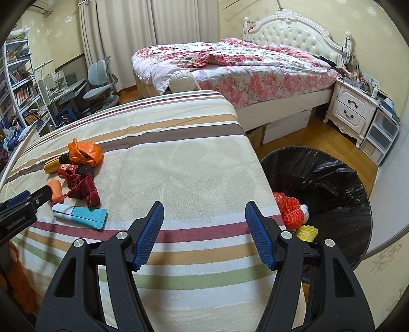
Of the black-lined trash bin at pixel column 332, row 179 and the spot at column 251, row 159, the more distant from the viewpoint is the black-lined trash bin at pixel column 332, row 179.
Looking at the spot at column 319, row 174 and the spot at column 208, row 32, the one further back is the spot at column 208, row 32.
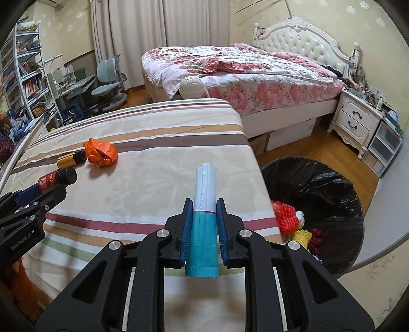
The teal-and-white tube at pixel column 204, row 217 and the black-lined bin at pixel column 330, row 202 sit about 12.7 inches from each other.
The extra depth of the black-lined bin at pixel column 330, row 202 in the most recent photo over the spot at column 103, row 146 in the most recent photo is 2.5 inches.
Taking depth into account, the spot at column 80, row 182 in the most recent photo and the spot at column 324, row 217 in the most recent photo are 19.4 inches apart.
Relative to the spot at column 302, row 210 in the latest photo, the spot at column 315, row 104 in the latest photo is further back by 25.6 inches.
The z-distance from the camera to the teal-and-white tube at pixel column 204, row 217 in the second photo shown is 4.2 inches.
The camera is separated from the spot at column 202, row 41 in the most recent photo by 90.1 inches.
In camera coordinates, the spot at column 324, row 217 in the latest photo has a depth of 10.9 inches.
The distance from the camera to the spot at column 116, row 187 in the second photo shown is 7.3 inches.
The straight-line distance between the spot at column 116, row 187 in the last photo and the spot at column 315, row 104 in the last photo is 53.8 inches.
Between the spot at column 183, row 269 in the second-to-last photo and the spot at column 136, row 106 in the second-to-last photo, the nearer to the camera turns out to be the spot at column 183, row 269 in the second-to-last photo.
